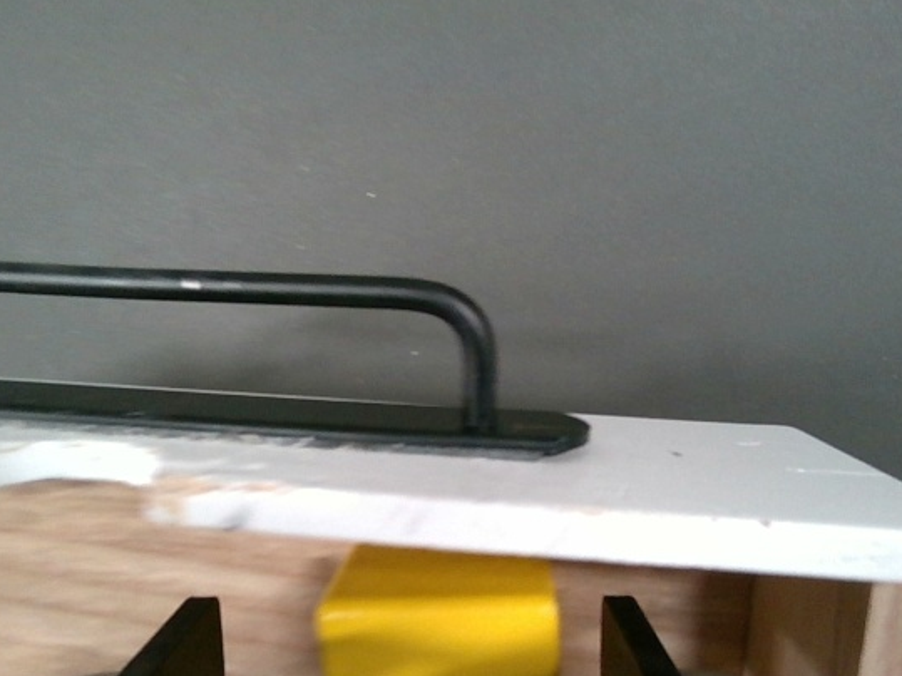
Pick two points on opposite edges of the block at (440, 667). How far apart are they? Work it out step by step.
Physical span ≈ 4.9 cm
Opposite edges: (323, 667), (558, 667)
Apparent span = 558 - 323 = 235 px
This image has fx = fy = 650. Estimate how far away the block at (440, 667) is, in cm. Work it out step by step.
Distance = focal length * physical span / apparent span = 650 * 4.9 / 235 = 13.6 cm
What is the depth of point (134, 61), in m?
0.279
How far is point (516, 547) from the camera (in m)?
0.106
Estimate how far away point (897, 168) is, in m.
0.262
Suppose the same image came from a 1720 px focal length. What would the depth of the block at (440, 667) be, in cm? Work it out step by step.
Distance = focal length * physical span / apparent span = 1720 * 4.9 / 235 = 35.9 cm
